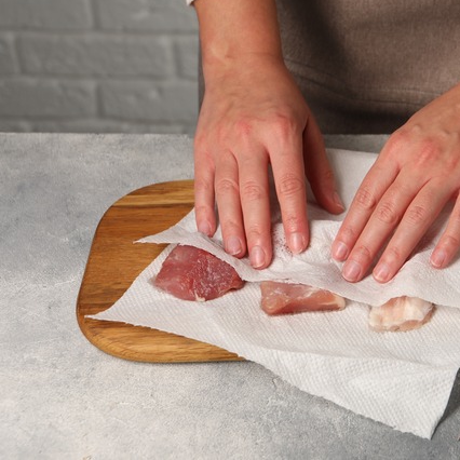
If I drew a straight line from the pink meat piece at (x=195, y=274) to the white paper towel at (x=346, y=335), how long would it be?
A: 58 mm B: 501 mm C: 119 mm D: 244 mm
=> C
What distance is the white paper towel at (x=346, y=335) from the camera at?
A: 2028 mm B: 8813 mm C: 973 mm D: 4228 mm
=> C
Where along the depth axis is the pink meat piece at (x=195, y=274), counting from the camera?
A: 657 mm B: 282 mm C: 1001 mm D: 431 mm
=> C
